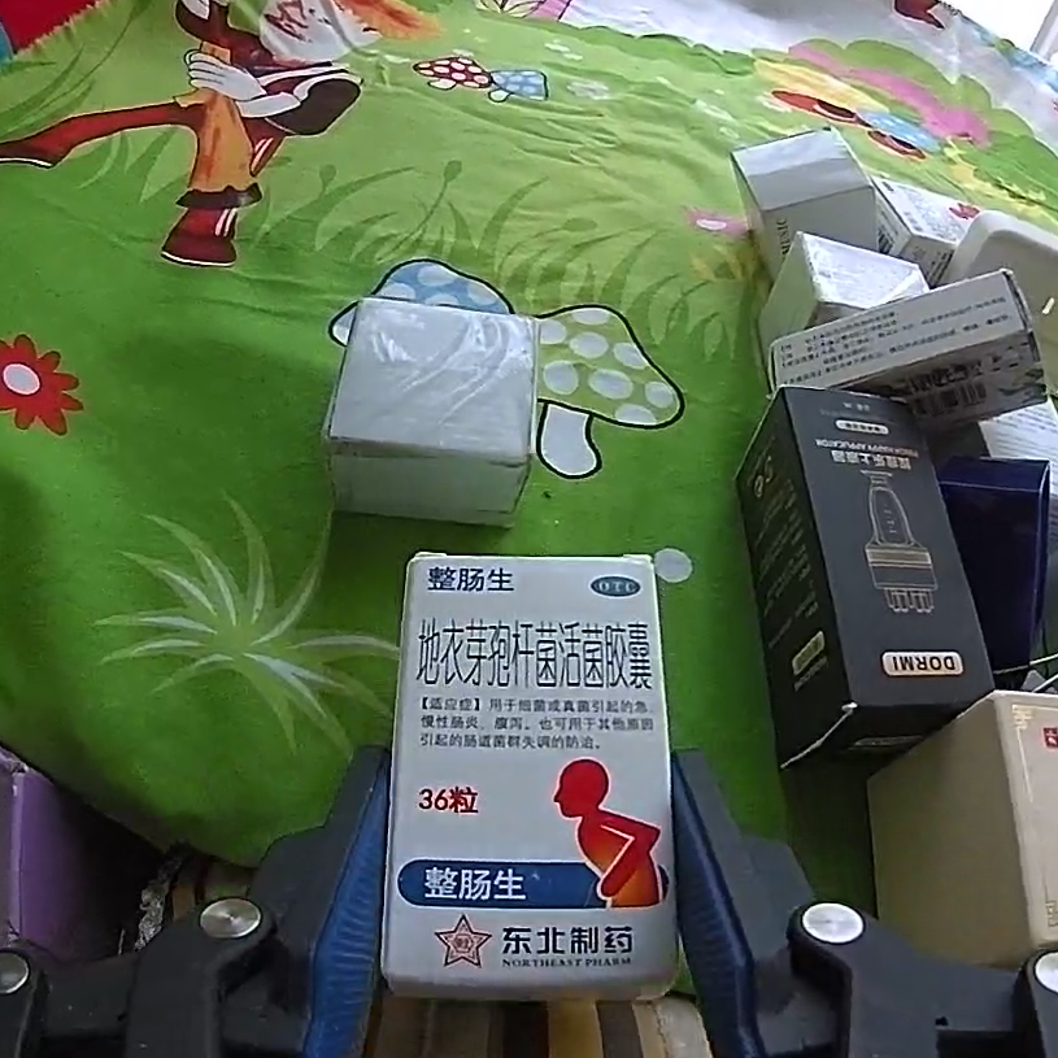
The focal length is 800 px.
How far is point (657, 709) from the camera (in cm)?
11.5
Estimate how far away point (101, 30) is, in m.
0.246
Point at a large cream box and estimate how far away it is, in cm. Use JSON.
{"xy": [1041, 823], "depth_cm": 11.8}
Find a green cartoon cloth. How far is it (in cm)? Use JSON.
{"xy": [291, 66], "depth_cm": 30.8}
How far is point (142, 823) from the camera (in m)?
0.148
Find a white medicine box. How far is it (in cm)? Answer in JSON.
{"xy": [435, 401], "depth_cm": 16.7}
